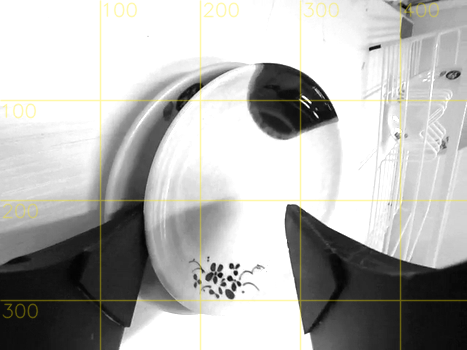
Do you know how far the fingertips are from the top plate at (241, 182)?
approx. 33 millimeters
